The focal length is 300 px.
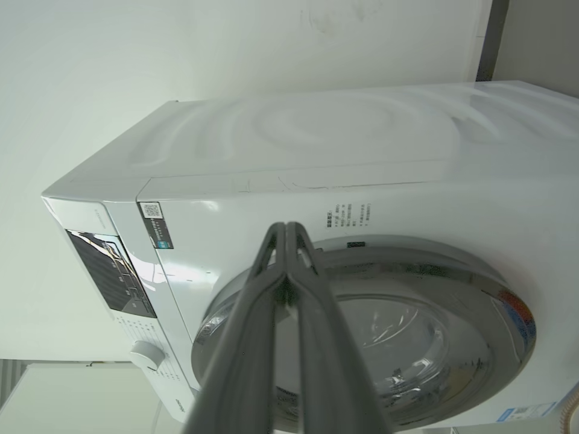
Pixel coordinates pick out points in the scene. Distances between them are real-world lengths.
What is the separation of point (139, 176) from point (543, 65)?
2.766 ft

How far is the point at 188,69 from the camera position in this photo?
0.820m

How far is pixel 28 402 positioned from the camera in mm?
1890

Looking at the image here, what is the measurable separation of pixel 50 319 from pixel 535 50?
2464 millimetres

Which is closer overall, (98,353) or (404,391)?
(404,391)

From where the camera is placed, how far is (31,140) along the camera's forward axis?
81.8 cm

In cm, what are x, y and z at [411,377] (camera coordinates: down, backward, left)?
(29.6, -55.0, -22.3)

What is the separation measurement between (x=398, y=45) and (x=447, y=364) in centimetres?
73.3

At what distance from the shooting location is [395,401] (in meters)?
0.554

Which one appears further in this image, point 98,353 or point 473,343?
point 98,353

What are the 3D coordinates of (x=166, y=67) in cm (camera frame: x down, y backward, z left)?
(-41.8, -81.8, 34.7)

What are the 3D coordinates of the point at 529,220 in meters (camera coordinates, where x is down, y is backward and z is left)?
(0.004, -0.335, -0.270)

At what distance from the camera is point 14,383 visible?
2126mm

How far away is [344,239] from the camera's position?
341 mm

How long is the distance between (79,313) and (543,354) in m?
2.043

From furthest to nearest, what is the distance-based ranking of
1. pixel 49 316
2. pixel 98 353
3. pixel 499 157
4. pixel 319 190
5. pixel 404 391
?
1. pixel 98 353
2. pixel 49 316
3. pixel 404 391
4. pixel 499 157
5. pixel 319 190

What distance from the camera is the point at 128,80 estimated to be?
2.715ft

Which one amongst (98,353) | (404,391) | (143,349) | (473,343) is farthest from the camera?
(98,353)

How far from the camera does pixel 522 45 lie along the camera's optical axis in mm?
692

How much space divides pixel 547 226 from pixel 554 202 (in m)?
0.033

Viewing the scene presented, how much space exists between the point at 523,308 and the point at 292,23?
0.749m

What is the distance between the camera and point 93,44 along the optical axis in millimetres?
717

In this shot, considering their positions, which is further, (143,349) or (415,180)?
(143,349)
